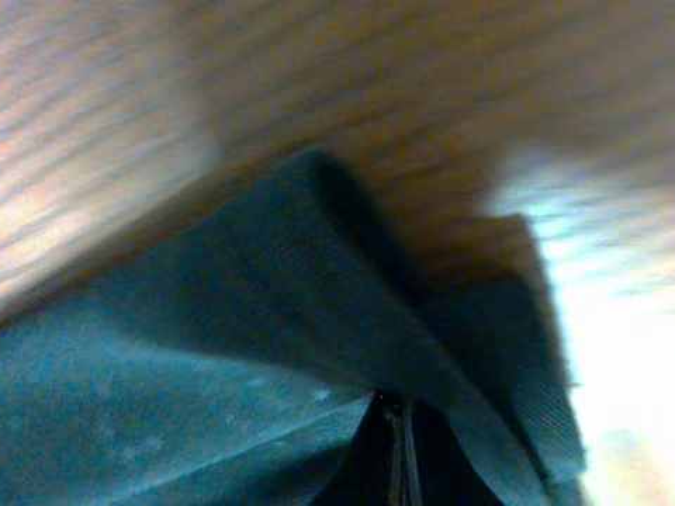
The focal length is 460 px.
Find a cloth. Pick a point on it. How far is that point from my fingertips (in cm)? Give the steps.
Where the fingertips would meet: pixel (399, 418), depth ≈ 9.5 cm
Cloth: pixel (175, 391), depth ≈ 9.8 cm
Forward = object depth − fingertip depth = 9.8 − 9.5 = 0.3 cm
Right of the fingertips ≈ -4.9 cm
Down from the fingertips ≈ -0.4 cm
Total distance = √(forward² + right² + down²) = √(0.3² + (-4.9)² + (-0.4)²) = 4.9 cm
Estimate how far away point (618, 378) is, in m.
0.096
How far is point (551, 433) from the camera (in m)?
0.103
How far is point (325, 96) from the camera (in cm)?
6.7
